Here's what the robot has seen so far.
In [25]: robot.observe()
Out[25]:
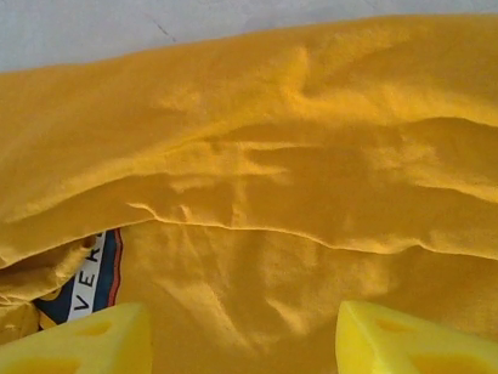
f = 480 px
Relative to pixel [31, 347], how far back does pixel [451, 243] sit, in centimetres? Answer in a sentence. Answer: Pixel [451, 243] is farther from the camera than pixel [31, 347] by 12.4 cm.
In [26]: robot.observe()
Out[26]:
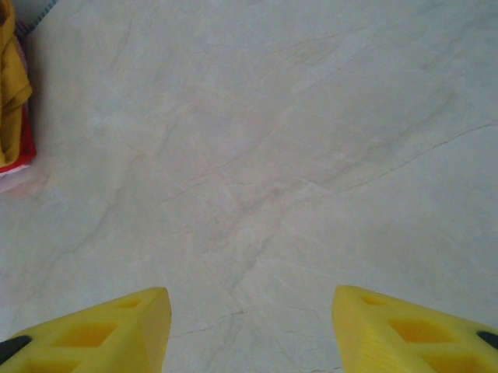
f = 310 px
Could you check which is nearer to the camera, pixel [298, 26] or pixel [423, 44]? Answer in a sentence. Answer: Weighing pixel [298, 26] against pixel [423, 44] for camera distance, the nearer is pixel [423, 44].
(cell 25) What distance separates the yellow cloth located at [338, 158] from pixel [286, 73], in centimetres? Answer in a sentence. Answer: The real-world distance between the yellow cloth located at [338, 158] and pixel [286, 73] is approximately 5.0 cm.
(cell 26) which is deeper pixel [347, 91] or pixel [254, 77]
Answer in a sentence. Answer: Looking at pixel [347, 91] and pixel [254, 77], the one further back is pixel [254, 77].
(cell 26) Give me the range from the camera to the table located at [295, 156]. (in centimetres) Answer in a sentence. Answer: From the lens, the table located at [295, 156] is about 21.4 cm away.
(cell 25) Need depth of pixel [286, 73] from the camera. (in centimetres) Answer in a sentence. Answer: Relative to the camera, pixel [286, 73] sits at a depth of 23.3 cm.
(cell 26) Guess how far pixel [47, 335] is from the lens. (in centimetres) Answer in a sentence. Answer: The camera is separated from pixel [47, 335] by 6.4 cm.
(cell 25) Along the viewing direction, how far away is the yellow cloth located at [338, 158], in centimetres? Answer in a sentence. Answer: Along the camera's viewing axis, the yellow cloth located at [338, 158] is 22.0 cm out.
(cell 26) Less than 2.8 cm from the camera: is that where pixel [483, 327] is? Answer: no
